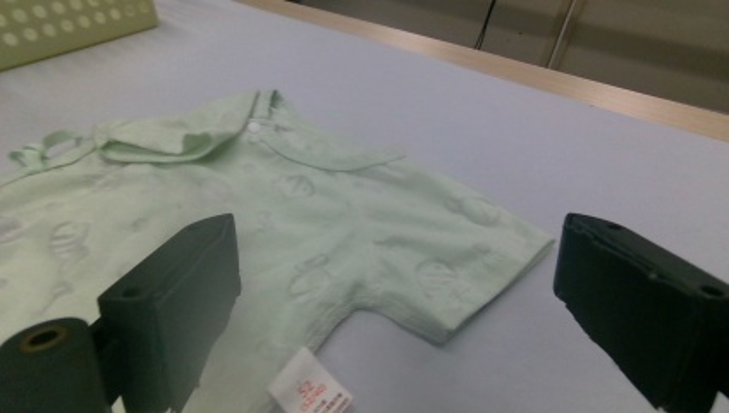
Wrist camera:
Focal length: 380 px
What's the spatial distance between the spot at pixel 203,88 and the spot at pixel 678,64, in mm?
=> 1414 millimetres
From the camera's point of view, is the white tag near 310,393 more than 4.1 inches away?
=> yes
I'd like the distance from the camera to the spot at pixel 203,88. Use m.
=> 0.309 metres
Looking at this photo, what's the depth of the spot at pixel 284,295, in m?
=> 0.170 metres
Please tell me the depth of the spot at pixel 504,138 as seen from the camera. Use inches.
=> 10.5 inches
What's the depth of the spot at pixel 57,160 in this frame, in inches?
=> 9.0 inches
